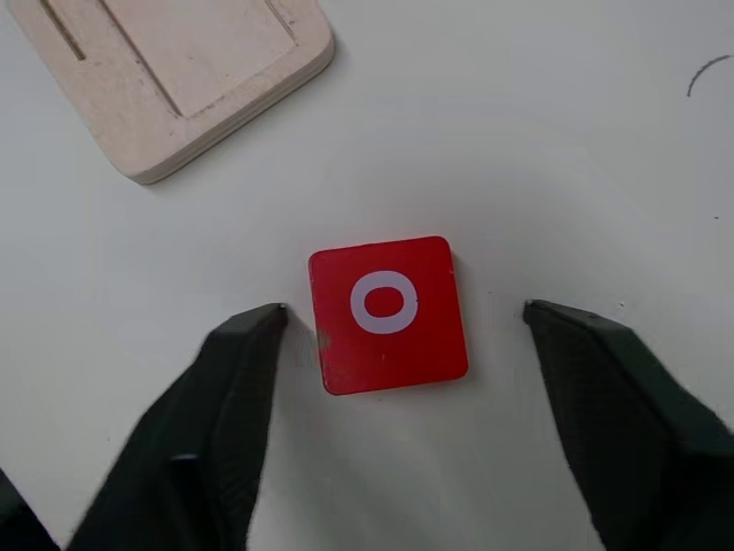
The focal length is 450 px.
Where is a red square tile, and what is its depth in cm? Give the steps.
Position in the image: (385, 299)
Endpoints: (377, 243), (397, 385)
Apparent size = sqrt((397 - 377)^2 + (385 - 243)^2) = 143 px
Physical size: about 3.3 cm
Depth = focal length * physical size / apparent size = 450 * 3.3 / 143 = 10.4 cm
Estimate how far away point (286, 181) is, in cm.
12.0
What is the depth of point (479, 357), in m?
0.114
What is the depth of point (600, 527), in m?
0.073
